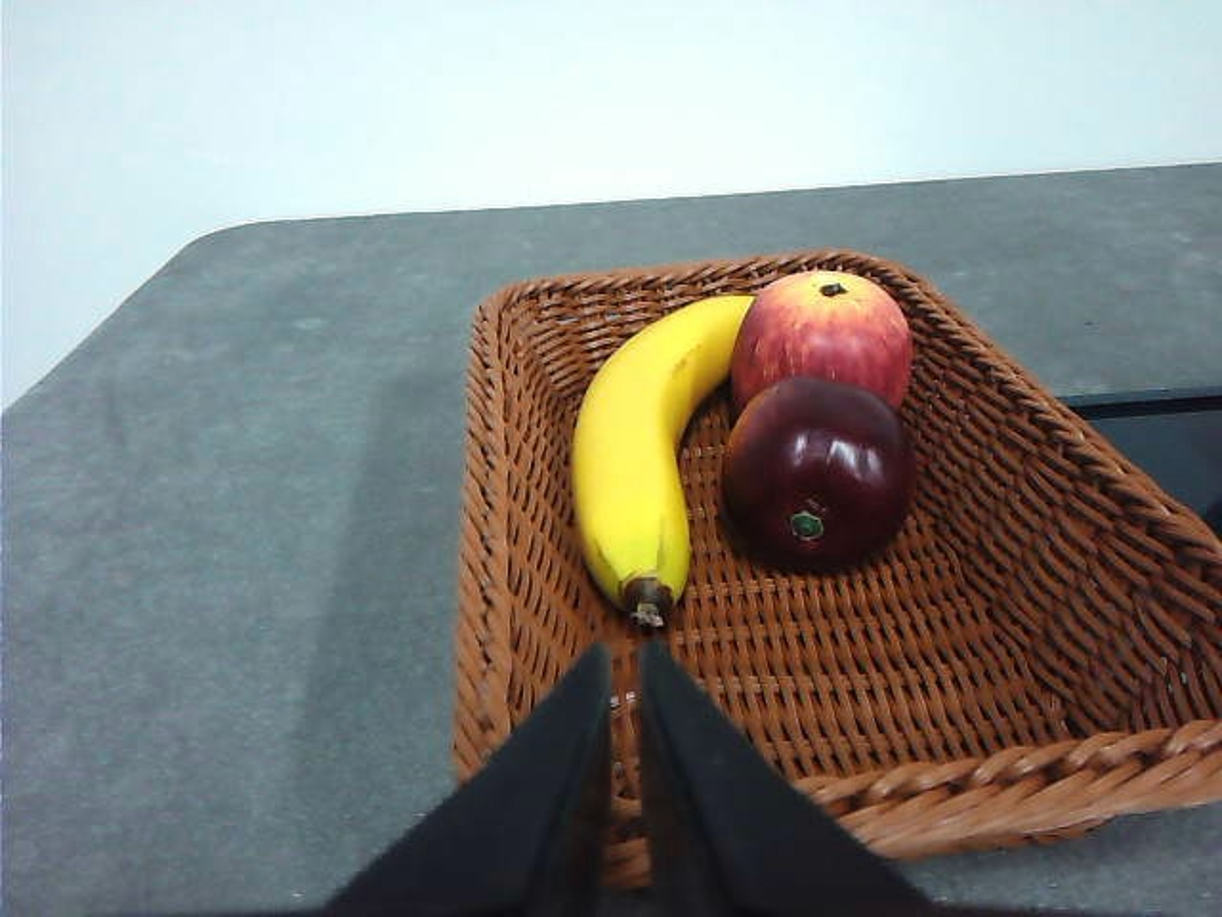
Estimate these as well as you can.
which one is more distant the wicker basket at pixel (1003, 682) or the red apple at pixel (833, 325)
Answer:
the red apple
Could you tell me whether the dark maroon fruit at pixel (821, 463) would fit into a gap 90 millimetres wide? Yes or no?
Answer:
yes
I'd like the distance from the camera to the banana at pixel (642, 396).
Answer:
approximately 323 millimetres
